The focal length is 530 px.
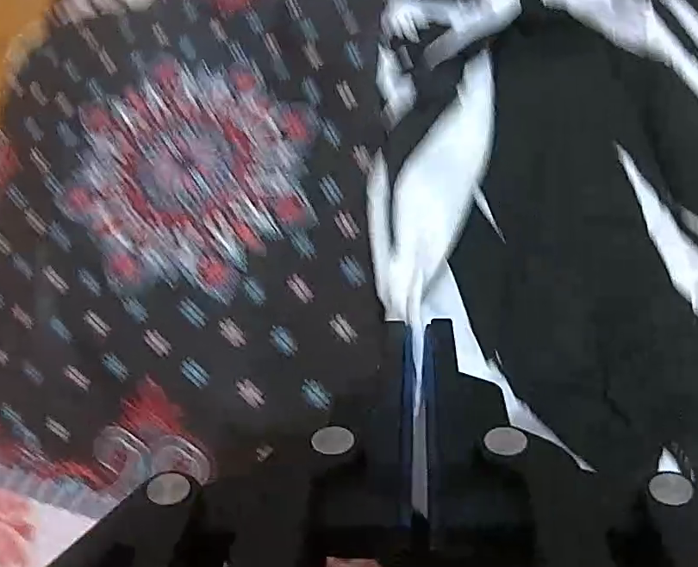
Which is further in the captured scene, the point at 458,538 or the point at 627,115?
the point at 627,115

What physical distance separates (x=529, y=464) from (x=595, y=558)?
0.02 metres

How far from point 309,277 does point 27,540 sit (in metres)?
0.16

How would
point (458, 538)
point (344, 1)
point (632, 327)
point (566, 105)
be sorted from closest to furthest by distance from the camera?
point (458, 538)
point (632, 327)
point (566, 105)
point (344, 1)

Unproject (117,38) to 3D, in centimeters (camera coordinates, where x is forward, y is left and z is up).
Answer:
(22.2, 11.8, 11.4)

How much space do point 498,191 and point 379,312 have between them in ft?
0.18

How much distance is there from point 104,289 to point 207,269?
4.3 centimetres

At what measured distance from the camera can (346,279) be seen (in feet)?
0.59

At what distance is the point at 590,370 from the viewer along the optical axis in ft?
0.44

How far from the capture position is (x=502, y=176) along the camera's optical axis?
0.15 meters

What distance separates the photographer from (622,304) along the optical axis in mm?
134

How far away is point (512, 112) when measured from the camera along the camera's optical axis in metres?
0.16

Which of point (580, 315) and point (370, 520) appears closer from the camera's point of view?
point (370, 520)

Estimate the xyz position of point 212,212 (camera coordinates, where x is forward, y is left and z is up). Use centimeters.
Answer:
(19.7, 5.3, 2.6)

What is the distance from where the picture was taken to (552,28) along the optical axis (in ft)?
0.55

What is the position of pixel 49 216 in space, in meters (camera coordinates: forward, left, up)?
(0.198, 0.128, 0.023)

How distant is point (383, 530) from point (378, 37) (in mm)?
198

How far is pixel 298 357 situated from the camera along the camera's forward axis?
17.3 centimetres

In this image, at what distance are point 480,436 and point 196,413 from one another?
117mm

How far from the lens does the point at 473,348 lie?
14.4 cm

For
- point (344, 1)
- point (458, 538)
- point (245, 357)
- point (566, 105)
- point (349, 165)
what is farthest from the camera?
point (344, 1)

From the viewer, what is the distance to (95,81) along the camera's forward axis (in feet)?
0.70
